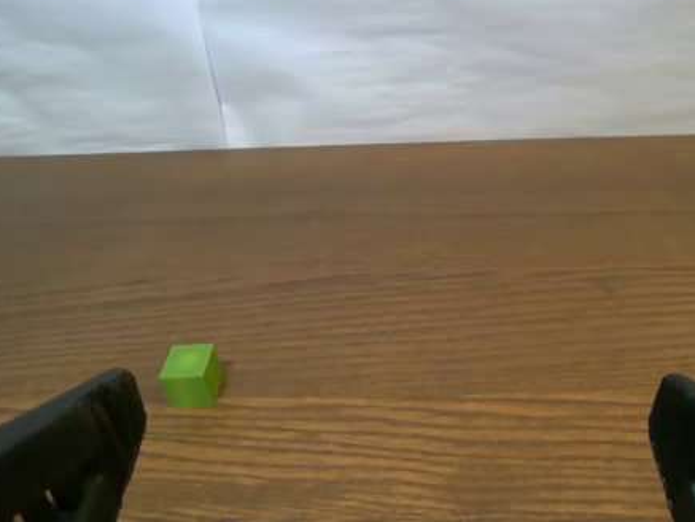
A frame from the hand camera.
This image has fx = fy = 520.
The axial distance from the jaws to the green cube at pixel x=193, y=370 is 0.160m.
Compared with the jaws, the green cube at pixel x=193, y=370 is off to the left.
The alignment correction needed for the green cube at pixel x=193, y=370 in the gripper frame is 0.123m left and 0.140m down.
